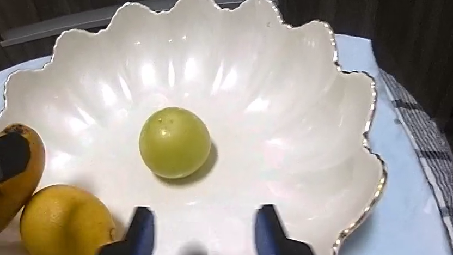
[request] Mirror the photo across its vertical centre line. From the green round fruit seen at (176, 141), which way is the yellow lemon now, left or right?
[reply] right
[request] The yellow lemon never gets reached by a sideways scan starting at the image centre if the scan goes which way, right or left?
[reply] right
